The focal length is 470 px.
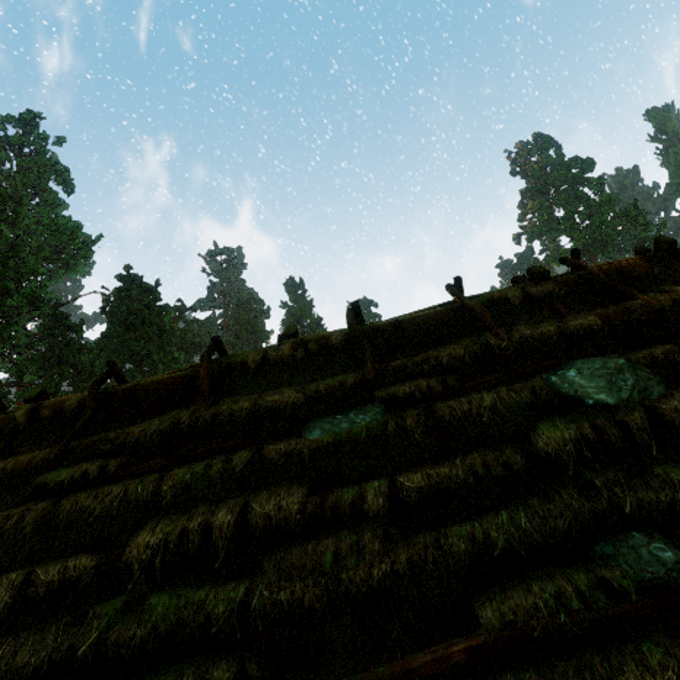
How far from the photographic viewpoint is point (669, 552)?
3097mm

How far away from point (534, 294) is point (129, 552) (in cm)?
586

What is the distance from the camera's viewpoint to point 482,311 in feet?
21.0

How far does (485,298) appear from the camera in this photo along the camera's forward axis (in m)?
6.94

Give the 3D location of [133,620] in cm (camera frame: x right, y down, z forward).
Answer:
(-153, 209, 382)

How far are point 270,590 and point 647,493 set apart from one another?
2936mm

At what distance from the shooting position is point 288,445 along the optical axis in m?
5.06

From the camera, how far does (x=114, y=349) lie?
48.4 metres

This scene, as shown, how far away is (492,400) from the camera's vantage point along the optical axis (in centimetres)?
487

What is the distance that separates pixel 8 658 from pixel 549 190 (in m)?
86.2

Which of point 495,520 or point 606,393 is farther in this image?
point 606,393

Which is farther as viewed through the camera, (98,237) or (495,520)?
(98,237)

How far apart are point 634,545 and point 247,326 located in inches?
2537

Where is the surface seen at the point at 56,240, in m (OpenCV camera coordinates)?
(-31.54, -11.41, 53.47)

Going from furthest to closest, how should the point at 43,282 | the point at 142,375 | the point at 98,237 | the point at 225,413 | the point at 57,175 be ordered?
the point at 57,175, the point at 98,237, the point at 142,375, the point at 43,282, the point at 225,413

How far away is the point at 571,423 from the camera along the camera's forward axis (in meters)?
4.29

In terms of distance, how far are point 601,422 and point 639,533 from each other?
3.70ft

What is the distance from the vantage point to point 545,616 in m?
2.87

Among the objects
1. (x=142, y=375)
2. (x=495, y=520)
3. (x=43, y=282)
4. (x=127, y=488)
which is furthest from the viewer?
(x=142, y=375)

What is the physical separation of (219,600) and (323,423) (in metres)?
2.00

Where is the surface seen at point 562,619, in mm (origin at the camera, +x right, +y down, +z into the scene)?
(1314, 1624, 2817)

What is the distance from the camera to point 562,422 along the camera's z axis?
4336 mm

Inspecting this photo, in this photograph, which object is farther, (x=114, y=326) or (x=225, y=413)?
(x=114, y=326)
